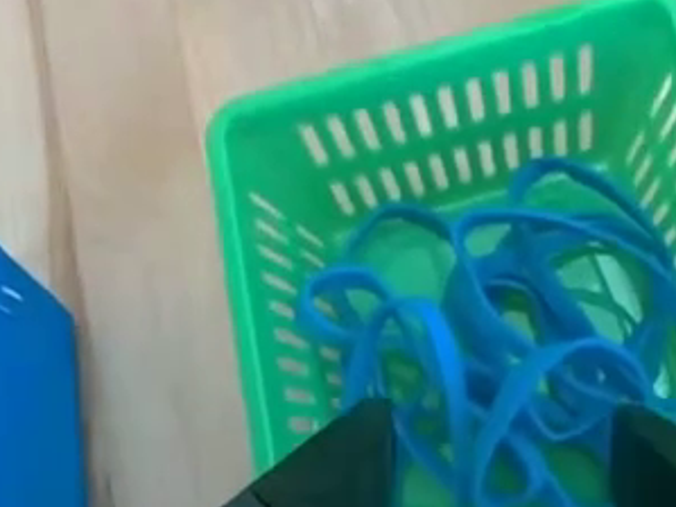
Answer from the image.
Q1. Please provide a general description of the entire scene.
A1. A green plastic basket with slotted sides rests on a light wooden surface and holds a tangle of blue bands. Two dark gripper fingers are visible at the bottom of the image. Part of a smooth blue object appears at the left edge.

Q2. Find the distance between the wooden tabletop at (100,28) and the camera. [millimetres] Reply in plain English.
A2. The wooden tabletop at (100,28) has a depth from the camera of 275 millimetres.

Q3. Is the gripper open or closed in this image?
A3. The gripper is open, with its two dark fingers apart.

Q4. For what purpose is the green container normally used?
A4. Holding and organising small items

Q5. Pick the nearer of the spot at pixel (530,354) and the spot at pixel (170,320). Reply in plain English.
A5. Out of the spot at pixel (530,354) and the spot at pixel (170,320), closest to the camera is the spot at pixel (530,354).

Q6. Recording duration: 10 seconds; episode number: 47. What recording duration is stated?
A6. 10 seconds

